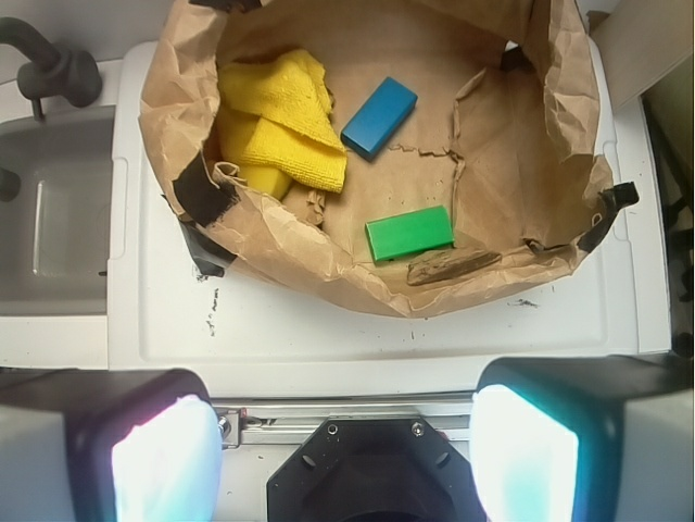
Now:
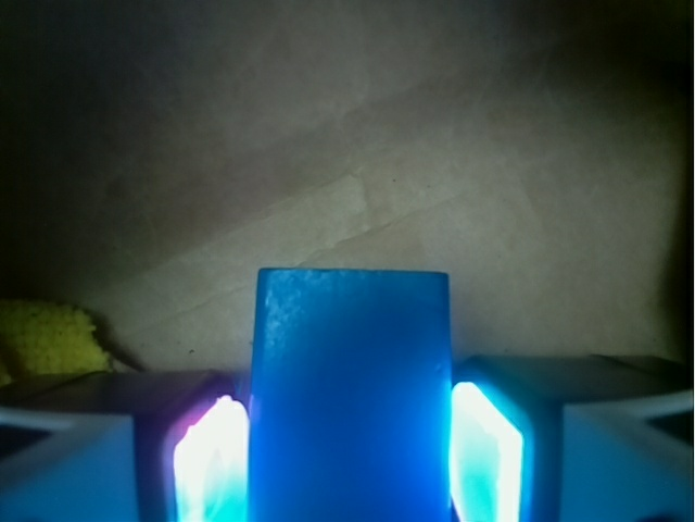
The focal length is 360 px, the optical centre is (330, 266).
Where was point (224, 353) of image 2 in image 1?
[348, 88]
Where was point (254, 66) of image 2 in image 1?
[378, 31]
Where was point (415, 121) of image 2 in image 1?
[407, 56]
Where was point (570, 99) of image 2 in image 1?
[448, 64]
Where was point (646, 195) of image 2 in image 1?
[458, 92]
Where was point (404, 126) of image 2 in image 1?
[405, 56]
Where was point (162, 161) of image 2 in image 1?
[353, 43]
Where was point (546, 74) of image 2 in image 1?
[443, 56]
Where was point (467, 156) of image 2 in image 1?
[417, 68]
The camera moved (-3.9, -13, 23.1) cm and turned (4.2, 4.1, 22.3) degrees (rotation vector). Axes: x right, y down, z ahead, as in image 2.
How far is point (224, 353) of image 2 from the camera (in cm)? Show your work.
In image 1: (348, 88)
Lens distortion: small
With the camera's turn undone = (348, 88) rotated by (-4.2, -4.1, -22.3) degrees = (261, 129)
Shift in y = 129 - 353 = -224 px
Pixels from centre = 129 - 266 = -137 px
Depth = (focal length * move down - pixels from centre * move ahead) / shift = (360 * (-13) - (-137) * 23.1) / (-224) = (-4680 - (-3164.7)) / (-224) = -1515.3 / (-224) = 6.8 cm
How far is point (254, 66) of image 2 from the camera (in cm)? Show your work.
In image 1: (378, 31)
Lens distortion: too large to triangulate
Depth by eye ≈ 5.5 cm
